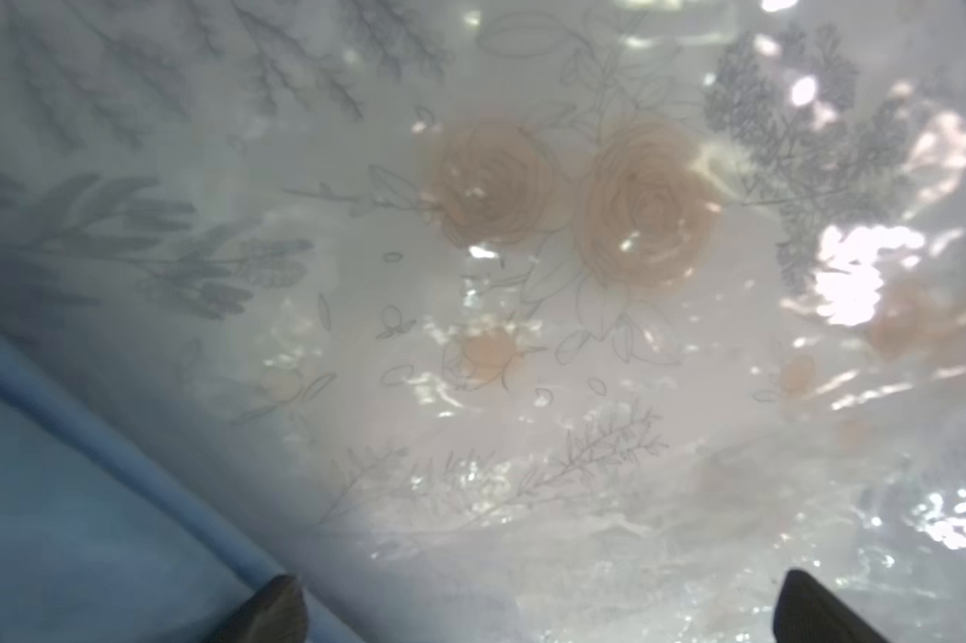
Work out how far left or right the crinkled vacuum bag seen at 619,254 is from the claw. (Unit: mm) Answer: 24 mm to the right, roughly.
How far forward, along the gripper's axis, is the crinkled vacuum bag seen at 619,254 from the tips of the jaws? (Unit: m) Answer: 0.060 m in the pointing direction.
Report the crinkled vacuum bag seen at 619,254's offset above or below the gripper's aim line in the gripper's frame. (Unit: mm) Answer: The gripper should go 45 mm up.
